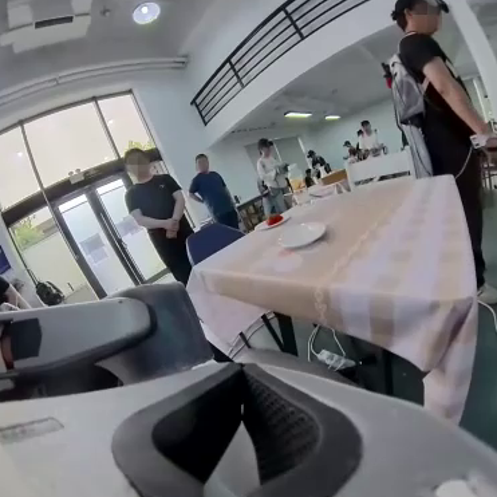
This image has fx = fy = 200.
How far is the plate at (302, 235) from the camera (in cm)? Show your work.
True span ~ 11.9 cm
Edge pixels: (280, 242), (325, 227)
Span in the image = sqrt((325 - 280)**2 + (242 - 227)**2) = 47 px
Distance from the camera = focal length * true span / span in the image = 200 * 11.9 / 47 = 50.6 cm
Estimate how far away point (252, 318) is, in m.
0.876
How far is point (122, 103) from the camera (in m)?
3.510
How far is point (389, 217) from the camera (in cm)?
39.7
